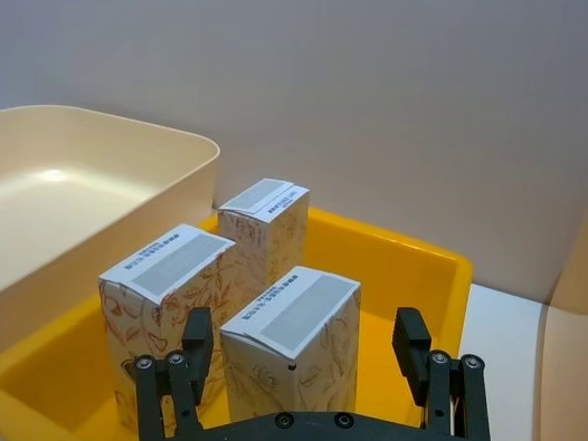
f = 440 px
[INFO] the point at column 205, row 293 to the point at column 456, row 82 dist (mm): 270
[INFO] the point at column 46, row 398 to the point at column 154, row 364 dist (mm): 96
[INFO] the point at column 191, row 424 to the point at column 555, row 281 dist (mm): 374
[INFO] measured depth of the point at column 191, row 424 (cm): 12.4
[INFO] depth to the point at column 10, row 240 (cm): 38.2
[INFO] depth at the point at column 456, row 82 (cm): 35.8
